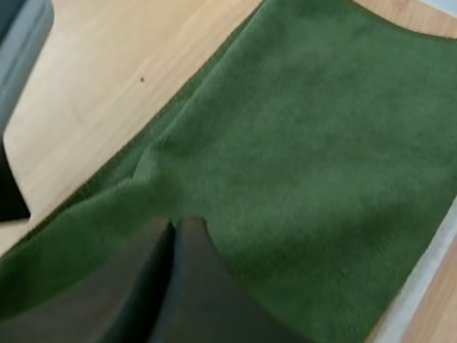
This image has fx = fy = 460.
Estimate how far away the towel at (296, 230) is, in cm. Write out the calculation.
True size ≈ 19.7 cm
Edges: (170, 102), (381, 316)
Size in pixels = sqrt((381 - 170)^2 + (316 - 102)^2) = 301 px
Depth = focal length * true size / size in pixels = 460 * 19.7 / 301 = 30.1 cm
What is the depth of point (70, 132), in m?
0.336
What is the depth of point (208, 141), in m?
0.316
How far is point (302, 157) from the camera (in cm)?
30.9
